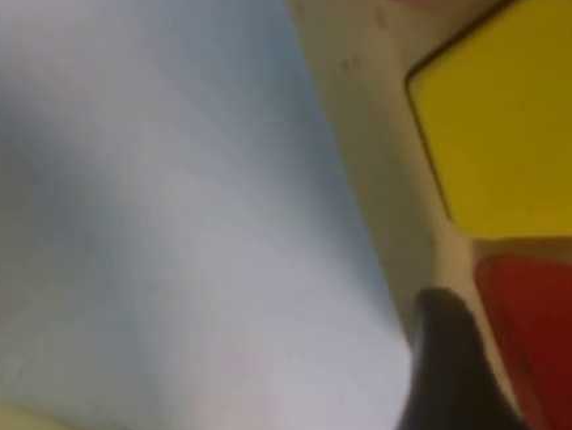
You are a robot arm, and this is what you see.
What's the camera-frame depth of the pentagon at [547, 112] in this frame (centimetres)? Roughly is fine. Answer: 11 centimetres
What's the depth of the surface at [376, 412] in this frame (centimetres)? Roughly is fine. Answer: 14 centimetres
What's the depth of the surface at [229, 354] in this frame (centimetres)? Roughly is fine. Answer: 14 centimetres
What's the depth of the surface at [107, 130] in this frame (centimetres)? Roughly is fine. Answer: 13 centimetres
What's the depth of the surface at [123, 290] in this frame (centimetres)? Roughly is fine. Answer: 14 centimetres
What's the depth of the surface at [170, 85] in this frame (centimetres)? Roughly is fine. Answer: 13 centimetres
